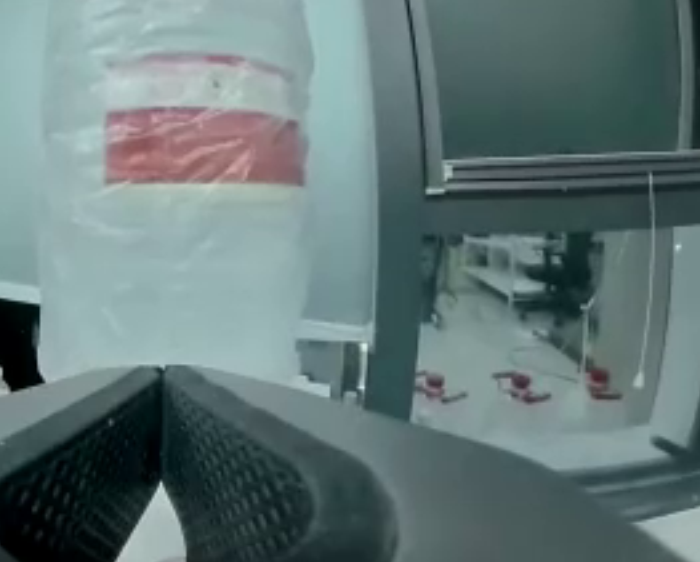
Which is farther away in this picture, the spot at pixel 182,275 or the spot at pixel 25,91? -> It's the spot at pixel 25,91.
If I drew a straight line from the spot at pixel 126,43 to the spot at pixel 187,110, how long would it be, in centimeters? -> 7.1 cm or so.
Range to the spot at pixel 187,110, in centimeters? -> Its depth is about 25.3 cm.
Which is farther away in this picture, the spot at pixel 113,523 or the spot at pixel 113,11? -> I think the spot at pixel 113,11.
